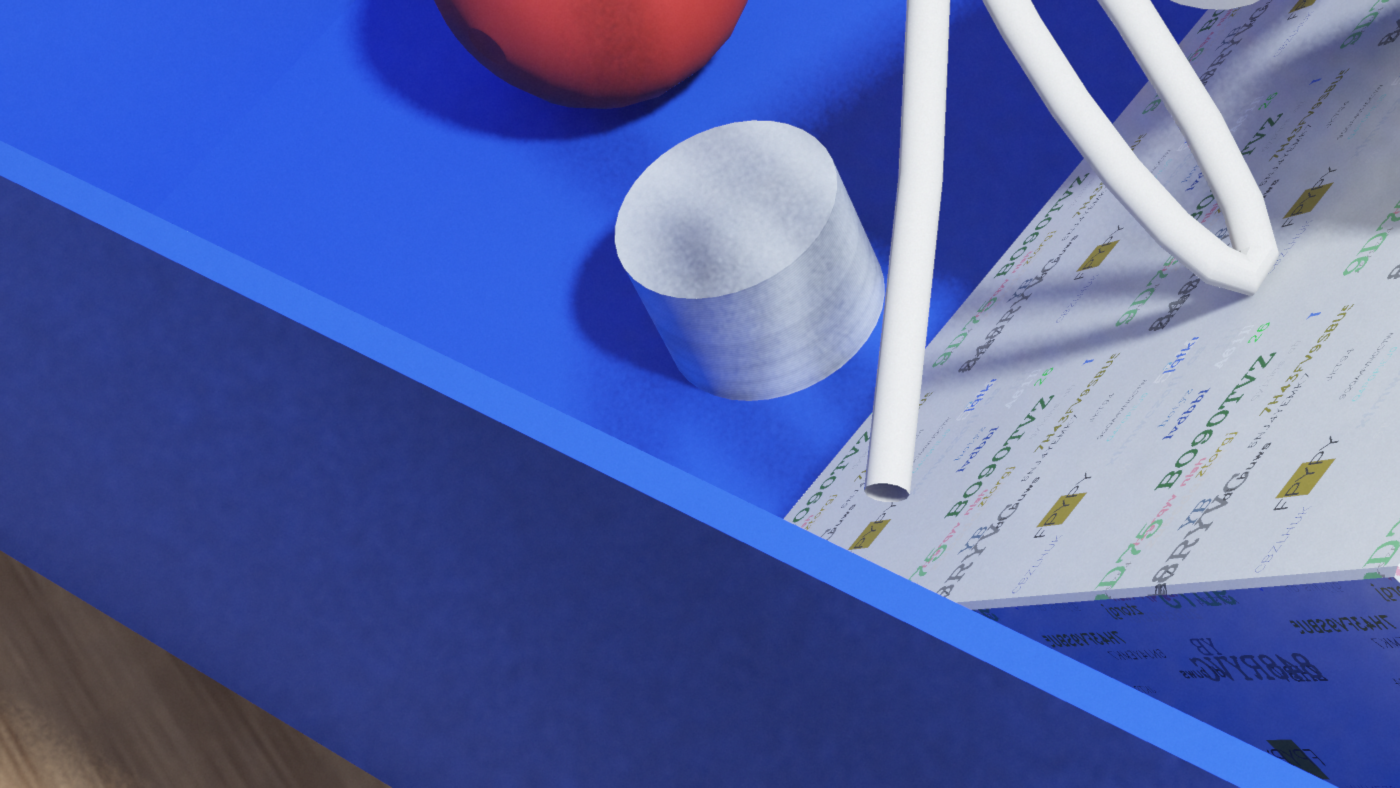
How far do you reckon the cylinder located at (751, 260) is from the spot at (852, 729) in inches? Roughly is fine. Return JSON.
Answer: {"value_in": 8}
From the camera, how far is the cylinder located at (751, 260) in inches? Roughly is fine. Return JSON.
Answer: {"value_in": 24}
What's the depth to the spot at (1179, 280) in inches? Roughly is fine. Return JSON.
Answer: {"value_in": 19}
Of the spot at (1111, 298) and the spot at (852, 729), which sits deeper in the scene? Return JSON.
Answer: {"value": "spot at (1111, 298)"}
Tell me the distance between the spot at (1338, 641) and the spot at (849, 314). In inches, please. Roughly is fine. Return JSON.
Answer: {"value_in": 9}
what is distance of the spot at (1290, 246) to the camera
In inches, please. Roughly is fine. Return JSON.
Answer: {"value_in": 18}
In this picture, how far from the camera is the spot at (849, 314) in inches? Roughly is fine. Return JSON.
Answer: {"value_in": 24}
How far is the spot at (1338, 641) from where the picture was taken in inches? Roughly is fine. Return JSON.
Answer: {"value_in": 15}
